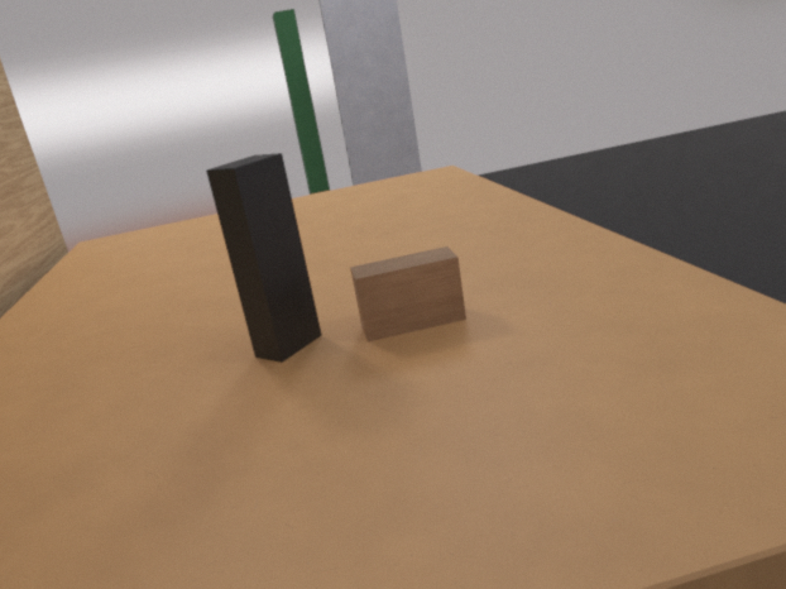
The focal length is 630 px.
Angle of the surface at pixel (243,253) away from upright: 0 deg
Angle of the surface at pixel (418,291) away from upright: 0 deg
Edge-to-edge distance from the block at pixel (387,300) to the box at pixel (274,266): 3.8 cm
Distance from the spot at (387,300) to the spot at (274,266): 10.2 cm
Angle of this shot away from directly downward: 69 deg
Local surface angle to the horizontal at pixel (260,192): 90 deg
